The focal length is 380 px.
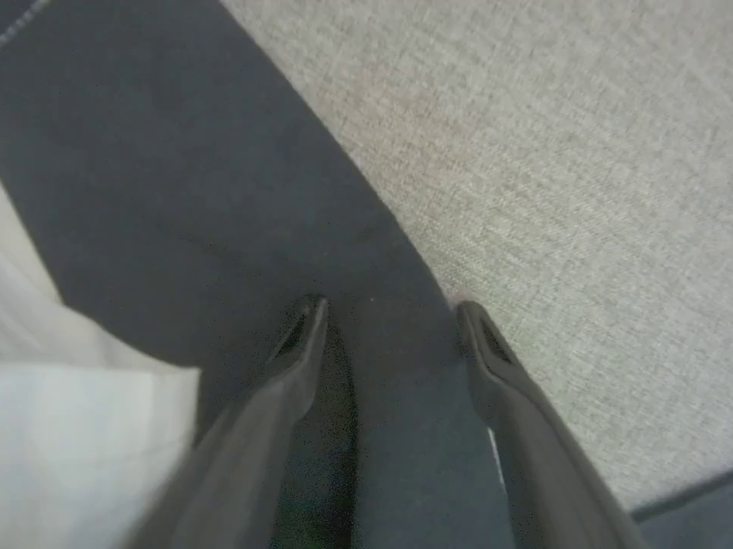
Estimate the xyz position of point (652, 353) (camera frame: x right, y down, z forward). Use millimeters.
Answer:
(84, 23, 107)

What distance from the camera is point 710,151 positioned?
0.333 ft

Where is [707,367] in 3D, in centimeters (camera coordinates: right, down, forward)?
(10.2, 2.8, 10.7)

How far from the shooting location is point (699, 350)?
0.351 ft

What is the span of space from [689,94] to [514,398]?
0.098 meters

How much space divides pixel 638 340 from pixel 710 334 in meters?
0.023

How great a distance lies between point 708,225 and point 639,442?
0.221 ft

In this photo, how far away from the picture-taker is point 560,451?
67 mm

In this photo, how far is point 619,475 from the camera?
10.9 cm

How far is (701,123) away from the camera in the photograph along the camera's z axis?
100mm

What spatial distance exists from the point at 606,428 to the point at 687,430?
0.090ft

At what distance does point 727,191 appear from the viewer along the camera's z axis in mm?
103

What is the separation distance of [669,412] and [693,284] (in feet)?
0.128

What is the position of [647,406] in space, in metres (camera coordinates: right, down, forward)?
(0.084, 0.039, 0.108)

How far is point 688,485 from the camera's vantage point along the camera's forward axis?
0.111 m

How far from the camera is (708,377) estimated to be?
0.108m

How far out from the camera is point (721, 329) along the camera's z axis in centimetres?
10.6
